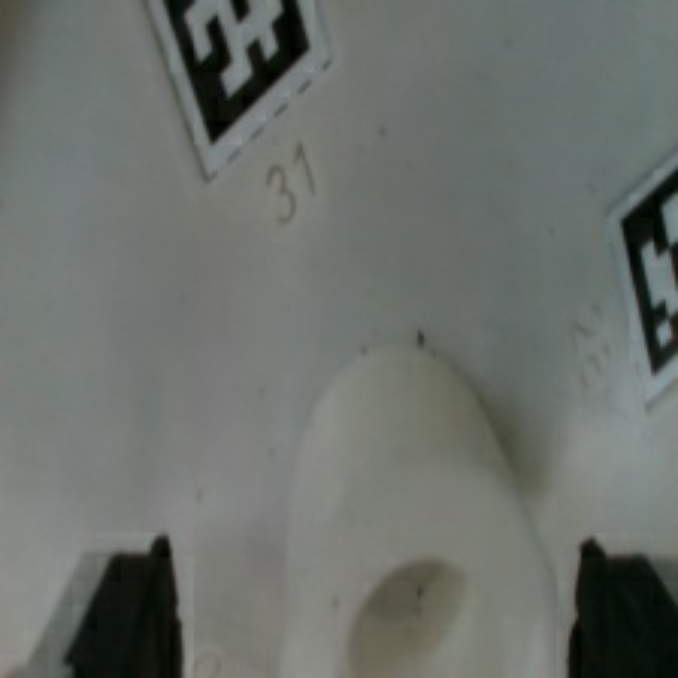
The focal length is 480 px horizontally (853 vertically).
Q1. Tell me how far into the scene pixel (x=107, y=401) sits, measured from the camera. Give it in meters. Number only.
A1. 0.092

Q2. Where along the depth axis is pixel (x=446, y=246), counting from the camera (meters)? Number only.
A2. 0.091

Q3. How far is pixel (x=1, y=310) from me, looking through this camera (meters)? Number only.
A3. 0.088

Q4. Under 0.15m from the camera, pixel (x=249, y=258)?
A4. yes

Q5. How far away from the viewer does pixel (x=270, y=331) sit (meters)? Number only.
A5. 0.092

Q6. At what distance from the camera does pixel (x=331, y=255) appear (meters)? Number only.
A6. 0.090

